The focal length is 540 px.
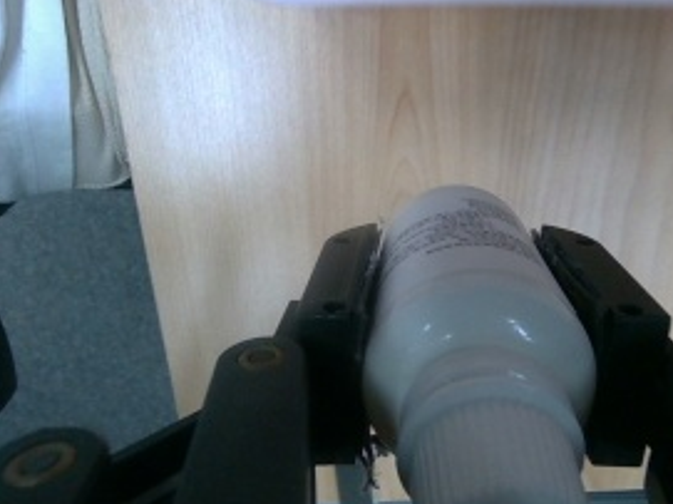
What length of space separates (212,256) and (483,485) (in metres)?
0.234

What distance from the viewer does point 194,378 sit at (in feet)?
0.995

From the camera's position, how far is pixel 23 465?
0.060 m

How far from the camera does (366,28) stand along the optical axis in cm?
22.9

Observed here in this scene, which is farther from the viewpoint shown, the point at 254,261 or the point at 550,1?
the point at 254,261

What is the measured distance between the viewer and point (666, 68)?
226mm

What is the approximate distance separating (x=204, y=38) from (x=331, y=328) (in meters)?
0.197

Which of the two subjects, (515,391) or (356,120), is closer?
(515,391)

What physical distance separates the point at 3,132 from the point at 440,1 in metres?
0.228

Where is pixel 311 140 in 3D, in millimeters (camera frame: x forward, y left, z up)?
(249, 11, 51)

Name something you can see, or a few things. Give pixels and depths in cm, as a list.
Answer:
- white bottle [475,311]: 6.9 cm

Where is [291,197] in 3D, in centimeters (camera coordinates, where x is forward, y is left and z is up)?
(26.0, 2.0, 2.6)

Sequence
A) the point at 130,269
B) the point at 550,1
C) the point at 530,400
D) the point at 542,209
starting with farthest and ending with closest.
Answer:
the point at 130,269
the point at 542,209
the point at 550,1
the point at 530,400

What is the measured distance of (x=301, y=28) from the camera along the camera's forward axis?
231 mm

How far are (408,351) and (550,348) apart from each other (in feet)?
0.061

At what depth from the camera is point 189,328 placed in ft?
0.954

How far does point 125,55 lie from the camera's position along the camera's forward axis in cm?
24.0

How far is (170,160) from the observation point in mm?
256
